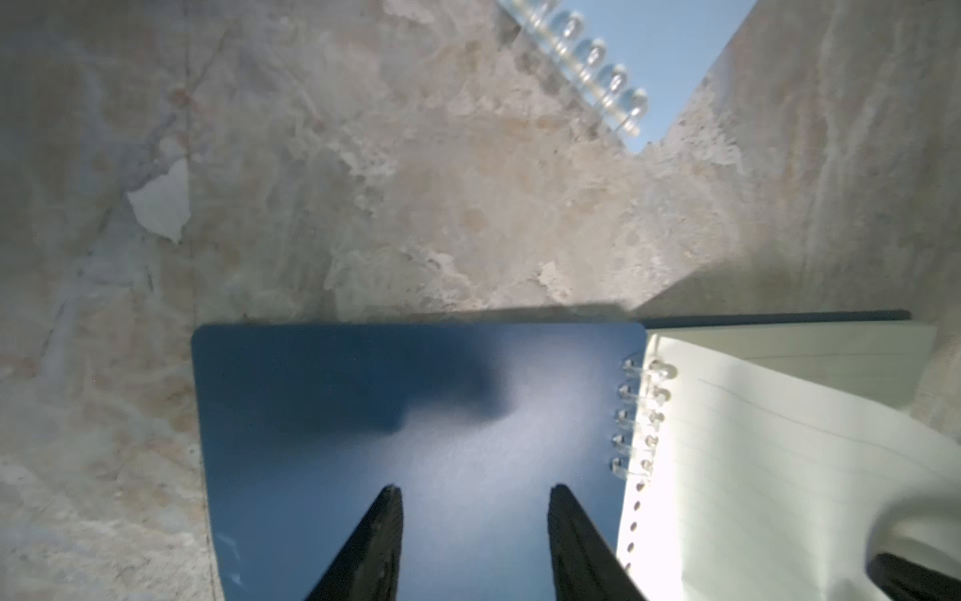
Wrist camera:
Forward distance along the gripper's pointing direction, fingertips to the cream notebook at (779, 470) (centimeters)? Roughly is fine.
2 centimeters
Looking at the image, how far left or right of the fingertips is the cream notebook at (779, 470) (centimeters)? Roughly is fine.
Right by 11 centimeters
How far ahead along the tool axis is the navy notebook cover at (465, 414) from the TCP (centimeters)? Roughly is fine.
3 centimeters
